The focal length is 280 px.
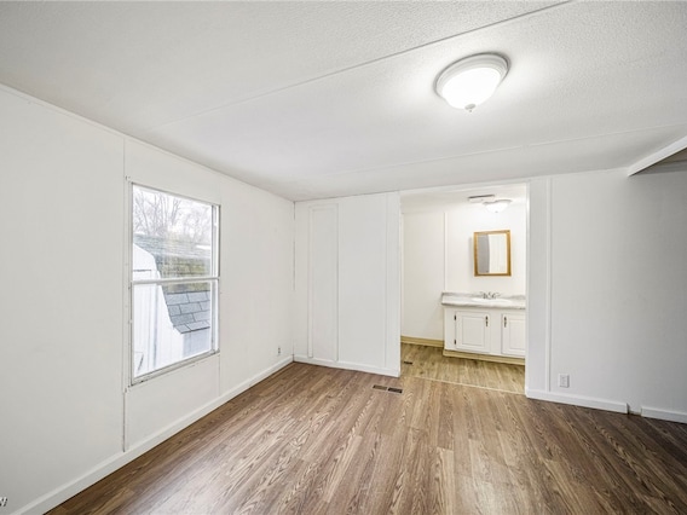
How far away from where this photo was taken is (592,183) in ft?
10.1

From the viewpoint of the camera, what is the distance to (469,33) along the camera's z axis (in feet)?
3.80

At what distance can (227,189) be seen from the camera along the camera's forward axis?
2.96 metres

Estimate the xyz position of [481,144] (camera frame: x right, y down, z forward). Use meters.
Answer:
(1.08, -0.89, 2.29)

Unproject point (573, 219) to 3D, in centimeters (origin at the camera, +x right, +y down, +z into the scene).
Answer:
(240, -40, 312)

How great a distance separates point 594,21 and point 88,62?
214 cm

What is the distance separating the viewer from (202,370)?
2.60m

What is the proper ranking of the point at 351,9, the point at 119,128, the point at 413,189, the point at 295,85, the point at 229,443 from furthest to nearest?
the point at 413,189 → the point at 229,443 → the point at 119,128 → the point at 295,85 → the point at 351,9

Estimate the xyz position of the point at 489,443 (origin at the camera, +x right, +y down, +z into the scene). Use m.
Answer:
(1.17, 1.51, 2.36)

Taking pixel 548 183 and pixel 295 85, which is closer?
pixel 295 85

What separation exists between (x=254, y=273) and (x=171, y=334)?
120 centimetres

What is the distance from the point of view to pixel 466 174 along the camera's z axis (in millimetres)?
3095

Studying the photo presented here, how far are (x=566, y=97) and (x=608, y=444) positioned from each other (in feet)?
8.75

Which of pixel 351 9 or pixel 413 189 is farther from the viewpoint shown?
pixel 413 189

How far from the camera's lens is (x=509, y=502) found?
1.77m

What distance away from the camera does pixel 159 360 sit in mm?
2248

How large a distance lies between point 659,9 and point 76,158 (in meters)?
2.94

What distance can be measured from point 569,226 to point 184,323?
13.1 feet

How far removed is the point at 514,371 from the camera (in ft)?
13.4

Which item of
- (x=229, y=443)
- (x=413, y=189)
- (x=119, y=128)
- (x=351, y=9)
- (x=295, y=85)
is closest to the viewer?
(x=351, y=9)

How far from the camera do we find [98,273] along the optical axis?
1.81 meters

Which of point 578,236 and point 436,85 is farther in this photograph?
point 578,236

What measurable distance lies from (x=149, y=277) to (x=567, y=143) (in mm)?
3487
